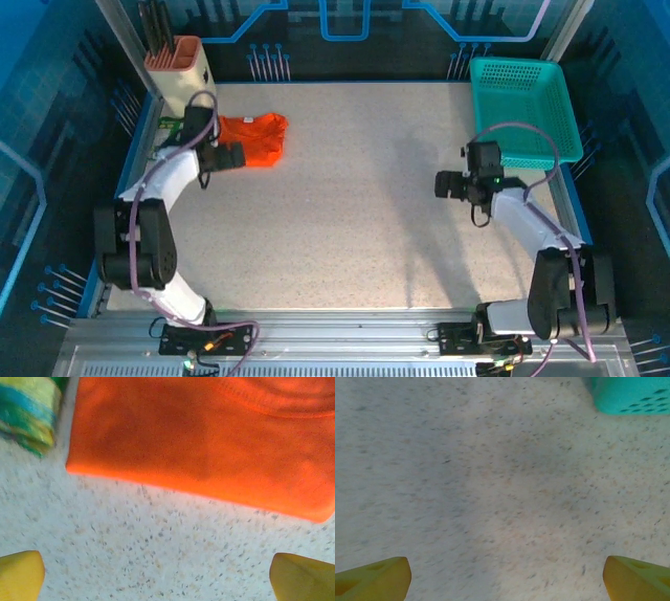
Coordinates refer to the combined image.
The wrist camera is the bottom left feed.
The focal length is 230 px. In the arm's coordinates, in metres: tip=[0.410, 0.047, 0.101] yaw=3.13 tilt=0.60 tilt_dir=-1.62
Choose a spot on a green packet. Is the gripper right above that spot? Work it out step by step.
Green packet: at (17, 393)
Spot straight below the gripper: (152, 537)
Gap right in the image ≈ -0.104 m
Gap up in the image ≈ 0.110 m
Image right, in the arm's axes = (cos(yaw), sin(yaw)) = (cos(3.13), sin(3.13)) = (-1.000, 0.012)
Image up, in the arm's axes = (-sin(yaw), cos(yaw)) = (-0.012, -1.000)
Move = gap right · image right + gap up · image up = -0.104 · (-1.000, 0.012) + 0.110 · (-0.012, -1.000) = (0.103, -0.111) m
Target = tip + move = (0.410, 0.047) + (0.103, -0.111) = (0.513, -0.064) m
Distance to move = √(0.103² + (-0.111)²) = 0.151 m
Lined up (within 0.02 m)? 0.151 ≥ 0.02, so no
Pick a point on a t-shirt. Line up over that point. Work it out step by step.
T-shirt: at (199, 428)
Spot straight below the gripper: (152, 537)
Gap right in the image ≈ 0.032 m
Gap up in the image ≈ 0.078 m
Image right, in the arm's axes = (cos(yaw), sin(yaw)) = (cos(3.13), sin(3.13)) = (-1.000, 0.012)
Image up, in the arm's axes = (-sin(yaw), cos(yaw)) = (-0.012, -1.000)
Move = gap right · image right + gap up · image up = 0.032 · (-1.000, 0.012) + 0.078 · (-0.012, -1.000) = (-0.033, -0.078) m
Target = tip + move = (0.410, 0.047) + (-0.033, -0.078) = (0.377, -0.031) m
Distance to move = √((-0.033)² + (-0.078)²) = 0.085 m
Lined up already (within 0.02 m)? 0.085 ≥ 0.02, so no
